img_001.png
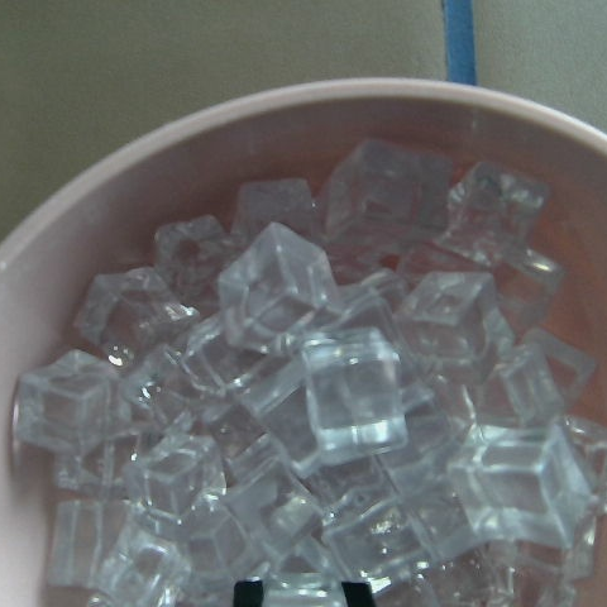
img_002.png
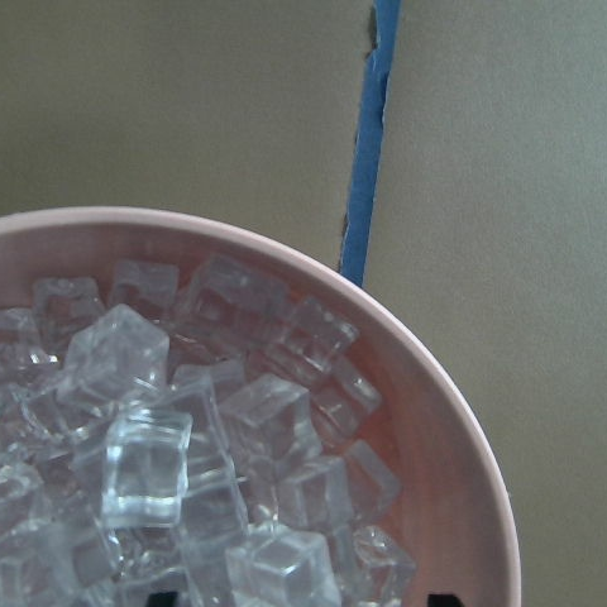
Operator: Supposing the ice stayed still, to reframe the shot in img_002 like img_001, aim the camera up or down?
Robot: down
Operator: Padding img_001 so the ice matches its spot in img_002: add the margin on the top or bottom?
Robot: top
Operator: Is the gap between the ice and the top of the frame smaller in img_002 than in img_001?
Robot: no
